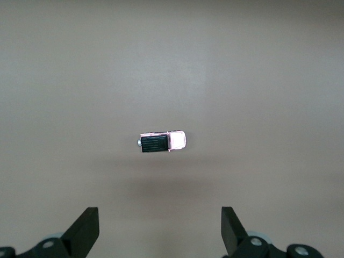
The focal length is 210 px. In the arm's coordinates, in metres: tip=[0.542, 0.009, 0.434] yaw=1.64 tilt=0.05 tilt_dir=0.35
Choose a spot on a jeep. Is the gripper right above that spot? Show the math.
Jeep: at (163, 142)
Going straight down, the gripper lands at: (167, 134)
Gap right in the image ≈ -0.013 m
Gap up in the image ≈ -0.019 m
Image right, in the arm's axes = (cos(yaw), sin(yaw)) = (cos(1.64), sin(1.64)) = (-0.069, 0.998)
Image up, in the arm's axes = (-sin(yaw), cos(yaw)) = (-0.998, -0.069)
Move = gap right × image right + gap up × image up = -0.013 × (-0.069, 0.998) + (-0.019) × (-0.998, -0.069) = (0.020, -0.012) m
Target = tip + move = (0.542, 0.009) + (0.020, -0.012) = (0.562, -0.003) m
Distance to move = √(0.020² + (-0.012)²) = 0.023 m
Lined up (within 0.02 m)? 0.023 ≥ 0.02, so no
